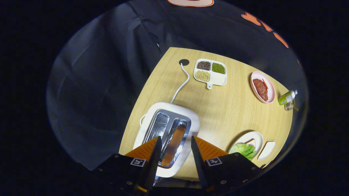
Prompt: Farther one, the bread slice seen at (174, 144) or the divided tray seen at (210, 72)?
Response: divided tray

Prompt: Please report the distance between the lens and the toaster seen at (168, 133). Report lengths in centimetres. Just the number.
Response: 17.7

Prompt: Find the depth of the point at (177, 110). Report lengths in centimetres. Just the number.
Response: 19.3

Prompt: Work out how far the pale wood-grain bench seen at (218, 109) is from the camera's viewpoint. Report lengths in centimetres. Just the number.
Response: 32.4

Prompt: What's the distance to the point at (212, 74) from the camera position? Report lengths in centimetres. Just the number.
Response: 37.6

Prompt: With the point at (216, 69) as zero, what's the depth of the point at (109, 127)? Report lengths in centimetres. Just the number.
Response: 18.6

